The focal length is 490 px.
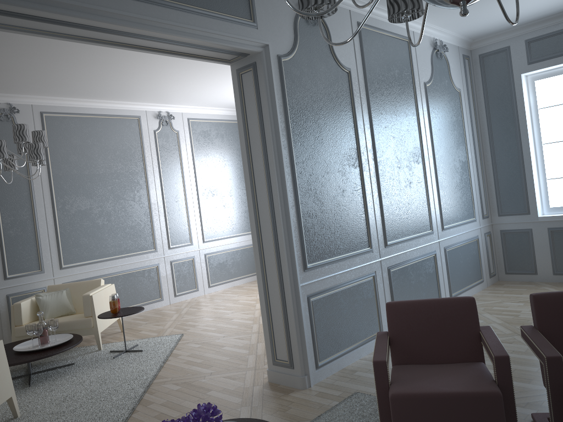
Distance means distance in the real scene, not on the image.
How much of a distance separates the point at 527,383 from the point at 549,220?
287 cm

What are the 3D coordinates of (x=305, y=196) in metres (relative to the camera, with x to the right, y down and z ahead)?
(0.17, -0.04, 3.30)

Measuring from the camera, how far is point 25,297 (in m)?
5.34

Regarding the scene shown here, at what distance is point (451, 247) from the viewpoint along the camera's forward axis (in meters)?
4.76

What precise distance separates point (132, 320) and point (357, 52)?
4110 millimetres

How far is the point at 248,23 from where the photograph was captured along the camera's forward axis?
303 centimetres

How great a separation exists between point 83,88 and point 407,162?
12.0 feet

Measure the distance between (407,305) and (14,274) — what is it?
451cm

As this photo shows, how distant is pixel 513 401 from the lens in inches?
80.5

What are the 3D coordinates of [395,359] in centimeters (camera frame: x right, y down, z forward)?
(58, 80, 249)

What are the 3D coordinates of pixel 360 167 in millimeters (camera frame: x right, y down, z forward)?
(617, -273, 3784)

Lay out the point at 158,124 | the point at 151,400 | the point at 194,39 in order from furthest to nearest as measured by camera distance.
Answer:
1. the point at 158,124
2. the point at 151,400
3. the point at 194,39

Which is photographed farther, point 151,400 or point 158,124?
point 158,124

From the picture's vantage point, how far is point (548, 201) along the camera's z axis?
531cm

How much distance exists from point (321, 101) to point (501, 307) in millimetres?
2597

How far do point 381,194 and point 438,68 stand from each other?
1.81 metres

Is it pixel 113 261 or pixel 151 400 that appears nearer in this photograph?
pixel 151 400

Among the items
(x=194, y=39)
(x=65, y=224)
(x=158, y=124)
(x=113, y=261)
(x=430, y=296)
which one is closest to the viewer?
(x=194, y=39)

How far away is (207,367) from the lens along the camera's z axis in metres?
3.82

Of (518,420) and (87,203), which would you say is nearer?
(518,420)

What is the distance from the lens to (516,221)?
540 centimetres

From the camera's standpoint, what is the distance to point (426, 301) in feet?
8.22

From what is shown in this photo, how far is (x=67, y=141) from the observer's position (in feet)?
19.1
